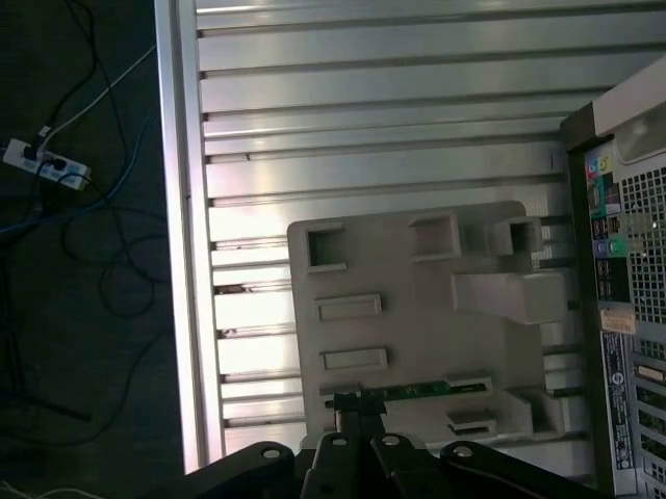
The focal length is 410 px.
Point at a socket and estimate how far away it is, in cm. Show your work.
Location: (58, 166)
Edges: (42, 177), (51, 153)
Size in pixels = √((51 - 42)² + (177 - 153)²) = 26 px
Actual size ≈ 7.3 cm
Depth = focal length · actual size / size in pixels = 410 · 7.3 / 26 = 115.1 cm
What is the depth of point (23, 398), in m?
1.139
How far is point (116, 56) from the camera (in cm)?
119.3
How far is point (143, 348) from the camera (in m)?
1.155
